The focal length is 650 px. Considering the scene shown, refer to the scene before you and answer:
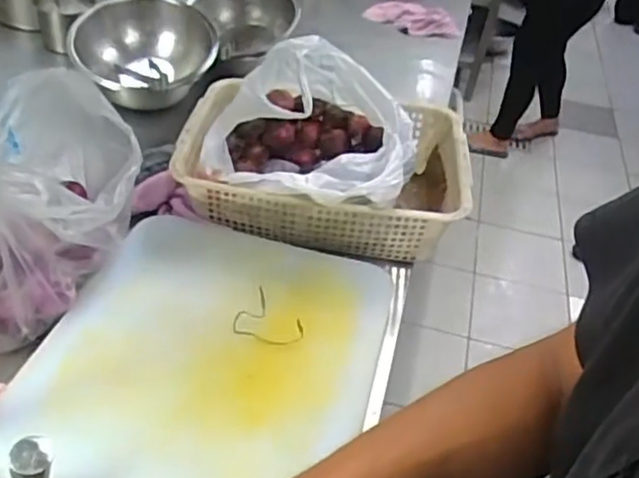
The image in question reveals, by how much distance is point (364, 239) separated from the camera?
835 millimetres

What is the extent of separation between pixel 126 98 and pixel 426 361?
112.2 cm

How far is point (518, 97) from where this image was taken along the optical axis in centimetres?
244.8

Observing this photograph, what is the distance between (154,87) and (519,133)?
1.96 metres

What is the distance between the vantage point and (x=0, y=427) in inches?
23.76

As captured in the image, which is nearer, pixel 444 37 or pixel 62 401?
pixel 62 401

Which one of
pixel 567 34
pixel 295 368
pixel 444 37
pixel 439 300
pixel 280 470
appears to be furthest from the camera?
pixel 567 34

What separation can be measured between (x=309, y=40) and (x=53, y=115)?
1.121 feet

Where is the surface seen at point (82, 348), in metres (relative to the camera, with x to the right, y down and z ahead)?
(-0.239, 0.110, 0.661)

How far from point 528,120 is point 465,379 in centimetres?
236.0

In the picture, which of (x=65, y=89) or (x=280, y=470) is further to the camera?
(x=65, y=89)

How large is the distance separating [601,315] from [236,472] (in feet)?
1.24

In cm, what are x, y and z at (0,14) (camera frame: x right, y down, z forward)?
(-66.4, -46.9, 134.6)

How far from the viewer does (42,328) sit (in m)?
0.70

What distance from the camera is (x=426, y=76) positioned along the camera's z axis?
1325 millimetres

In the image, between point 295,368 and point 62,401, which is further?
point 295,368

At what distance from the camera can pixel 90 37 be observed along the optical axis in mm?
1090

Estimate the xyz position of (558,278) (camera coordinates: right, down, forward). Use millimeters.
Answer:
(759, 126, 2089)

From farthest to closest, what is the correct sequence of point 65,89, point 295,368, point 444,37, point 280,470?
point 444,37, point 65,89, point 295,368, point 280,470

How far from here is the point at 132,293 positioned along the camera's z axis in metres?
0.73

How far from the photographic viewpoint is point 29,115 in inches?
31.03

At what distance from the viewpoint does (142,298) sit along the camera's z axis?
0.73m

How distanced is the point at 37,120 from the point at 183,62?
45.0 centimetres
